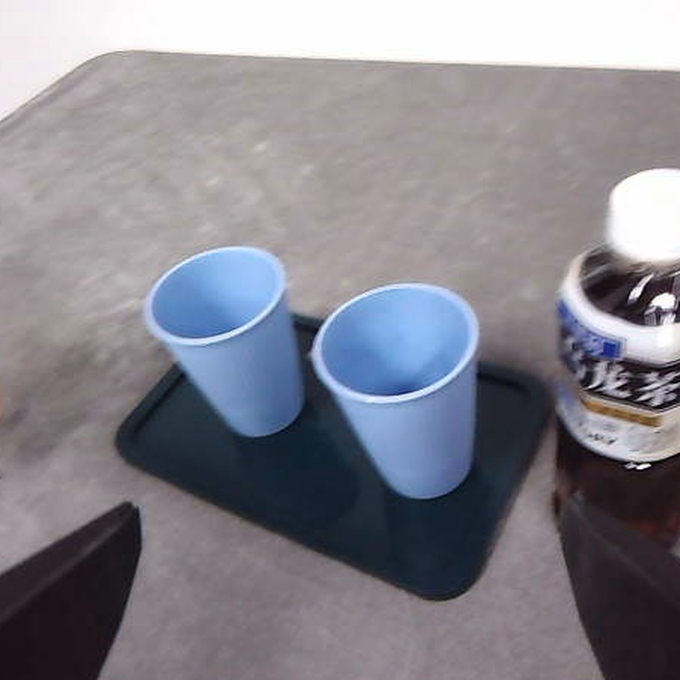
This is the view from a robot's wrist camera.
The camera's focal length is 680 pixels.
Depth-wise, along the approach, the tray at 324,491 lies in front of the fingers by 25.1 centimeters.
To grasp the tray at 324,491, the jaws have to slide left.
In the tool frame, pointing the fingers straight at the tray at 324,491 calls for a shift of 1.7 centimeters left and 15.2 centimeters down.
